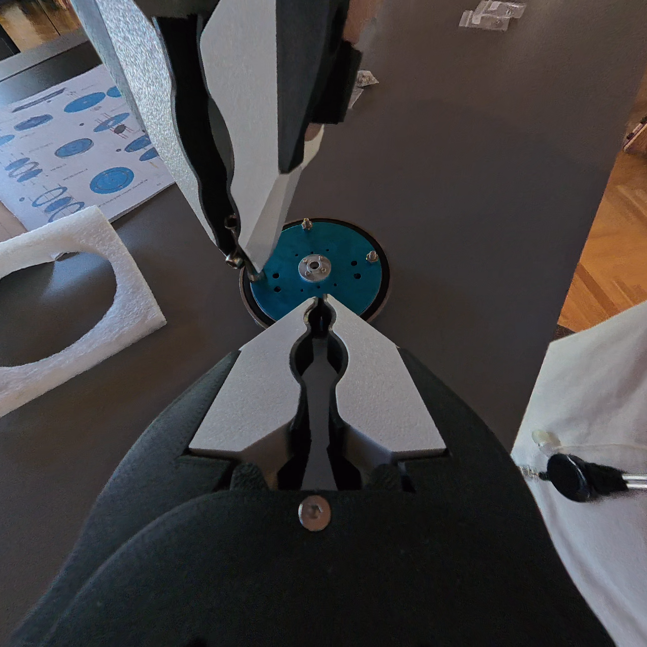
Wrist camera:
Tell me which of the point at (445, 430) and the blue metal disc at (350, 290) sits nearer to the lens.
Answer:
the point at (445, 430)
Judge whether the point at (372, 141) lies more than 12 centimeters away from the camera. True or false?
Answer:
true
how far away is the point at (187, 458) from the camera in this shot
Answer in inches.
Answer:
2.5 inches
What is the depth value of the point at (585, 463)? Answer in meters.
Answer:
0.171 meters
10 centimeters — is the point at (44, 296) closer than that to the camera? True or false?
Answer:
false
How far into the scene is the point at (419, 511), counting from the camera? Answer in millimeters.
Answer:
50 millimeters
